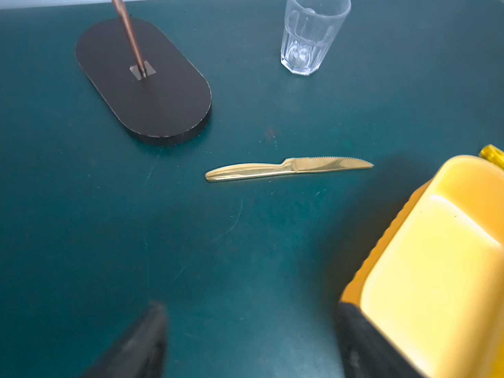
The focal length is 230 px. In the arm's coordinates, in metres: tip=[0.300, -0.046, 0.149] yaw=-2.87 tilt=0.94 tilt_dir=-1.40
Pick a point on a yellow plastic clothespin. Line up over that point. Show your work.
Yellow plastic clothespin: pixel (490, 150)
Spot straight below the gripper: (235, 313)
Offset right in the picture: about 0.359 m
Offset up in the picture: about 0.193 m
Picture right, in the arm's axes = (cos(yaw), sin(yaw)) = (cos(-2.87), sin(-2.87)) = (-0.963, -0.268)
Picture up, in the arm's axes = (-sin(yaw), cos(yaw)) = (0.268, -0.963)
Move = offset right * picture right + offset up * picture up = 0.359 * (-0.963, -0.268) + 0.193 * (0.268, -0.963) = (-0.294, -0.282) m
Goal = tip + move = (0.300, -0.046) + (-0.294, -0.282) = (0.006, -0.328) m
Distance to move = sqrt((-0.294)^2 + (-0.282)^2) = 0.407 m
Lined up before the move (within 0.02 m)? 0.407 >= 0.02, so no
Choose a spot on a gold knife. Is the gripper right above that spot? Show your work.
Gold knife: pixel (308, 164)
Spot straight below the gripper: (235, 313)
Offset right in the picture: about 0.089 m
Offset up in the picture: about 0.159 m
Picture right, in the arm's axes = (cos(yaw), sin(yaw)) = (cos(-2.87), sin(-2.87)) = (-0.963, -0.268)
Picture up, in the arm's axes = (-sin(yaw), cos(yaw)) = (0.268, -0.963)
Move = offset right * picture right + offset up * picture up = 0.089 * (-0.963, -0.268) + 0.159 * (0.268, -0.963) = (-0.043, -0.177) m
Goal = tip + move = (0.300, -0.046) + (-0.043, -0.177) = (0.257, -0.223) m
Distance to move = sqrt((-0.043)^2 + (-0.177)^2) = 0.182 m
Lined up (within 0.02 m)? 0.182 >= 0.02, so no
